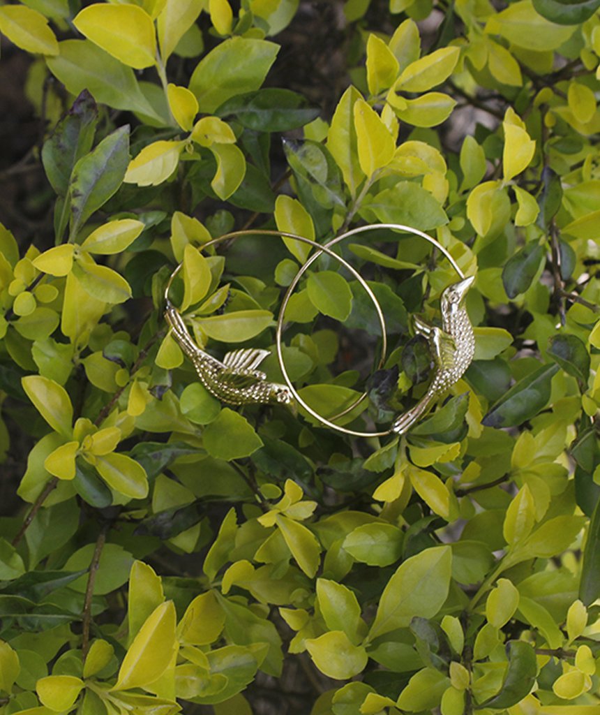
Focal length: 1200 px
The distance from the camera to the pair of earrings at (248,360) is 0.334m.
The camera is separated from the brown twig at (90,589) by 0.314m.
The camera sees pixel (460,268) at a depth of 0.335m.
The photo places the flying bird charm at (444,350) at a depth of 0.320m.
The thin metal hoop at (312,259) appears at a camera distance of 0.325m.
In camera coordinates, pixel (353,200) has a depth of 0.326m.
